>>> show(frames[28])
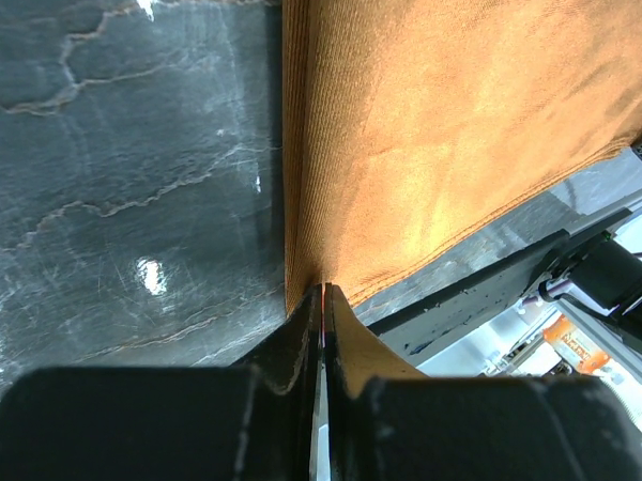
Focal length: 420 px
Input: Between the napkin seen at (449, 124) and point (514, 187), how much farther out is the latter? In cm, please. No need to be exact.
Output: 7 cm
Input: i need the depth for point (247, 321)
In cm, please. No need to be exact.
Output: 15 cm
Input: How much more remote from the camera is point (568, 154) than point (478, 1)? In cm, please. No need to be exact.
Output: 11 cm
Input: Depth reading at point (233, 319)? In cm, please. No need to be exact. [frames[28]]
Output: 14 cm
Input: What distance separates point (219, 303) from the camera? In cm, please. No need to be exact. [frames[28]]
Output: 13 cm
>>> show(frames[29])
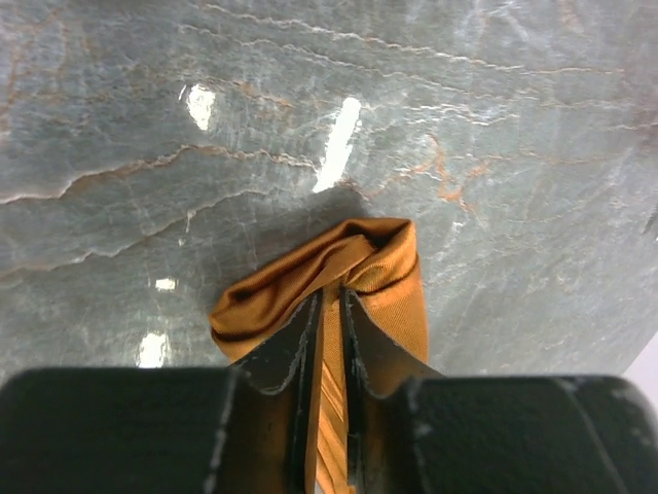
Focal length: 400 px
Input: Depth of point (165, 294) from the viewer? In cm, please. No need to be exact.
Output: 13 cm
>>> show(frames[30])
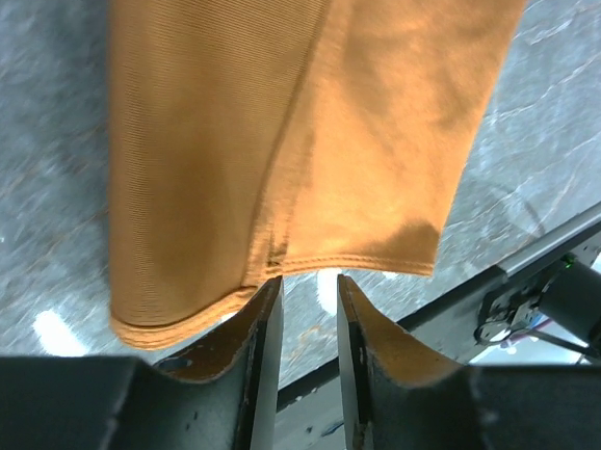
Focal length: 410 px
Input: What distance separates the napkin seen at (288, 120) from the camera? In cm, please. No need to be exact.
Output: 15 cm
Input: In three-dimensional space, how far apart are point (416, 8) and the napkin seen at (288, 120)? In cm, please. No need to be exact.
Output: 6 cm
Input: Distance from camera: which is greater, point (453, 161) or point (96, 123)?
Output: point (453, 161)
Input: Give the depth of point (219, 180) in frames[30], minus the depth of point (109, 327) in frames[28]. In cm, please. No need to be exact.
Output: 4 cm
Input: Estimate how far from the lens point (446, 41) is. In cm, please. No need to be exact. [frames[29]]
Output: 14 cm
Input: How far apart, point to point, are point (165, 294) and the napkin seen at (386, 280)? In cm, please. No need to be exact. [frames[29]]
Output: 8 cm
